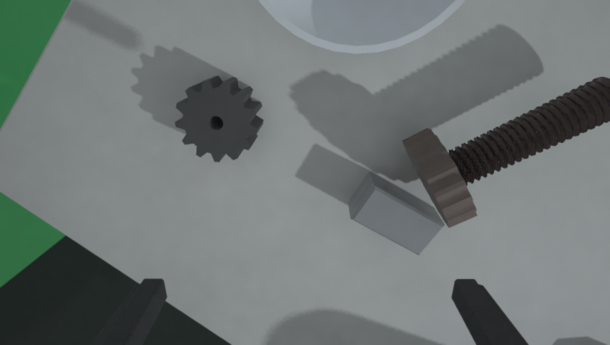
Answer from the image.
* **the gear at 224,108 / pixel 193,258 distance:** 0.109 m.
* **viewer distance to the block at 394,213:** 0.182 m.
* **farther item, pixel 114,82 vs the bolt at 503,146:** Pixel 114,82.
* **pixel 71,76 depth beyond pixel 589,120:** 0.035 m.
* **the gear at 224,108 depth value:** 0.169 m.
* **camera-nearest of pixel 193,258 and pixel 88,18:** Pixel 88,18.
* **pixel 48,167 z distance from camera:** 0.207 m.
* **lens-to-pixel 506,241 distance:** 0.211 m.
